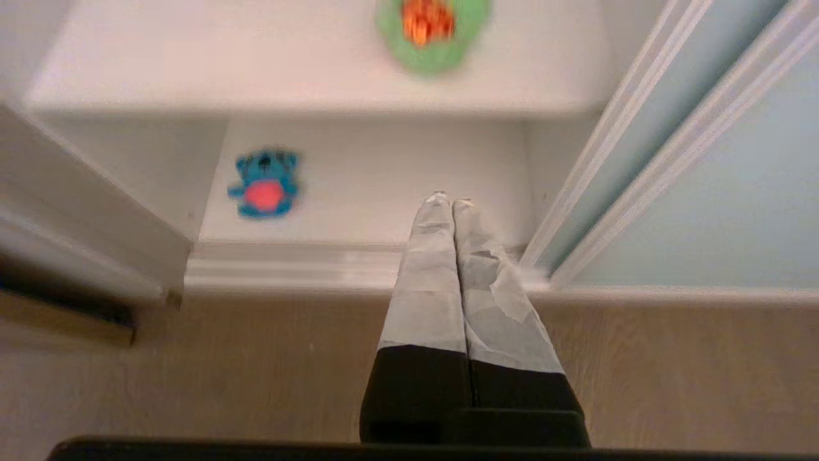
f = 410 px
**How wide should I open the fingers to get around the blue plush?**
12.4 cm

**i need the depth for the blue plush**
94.8 cm

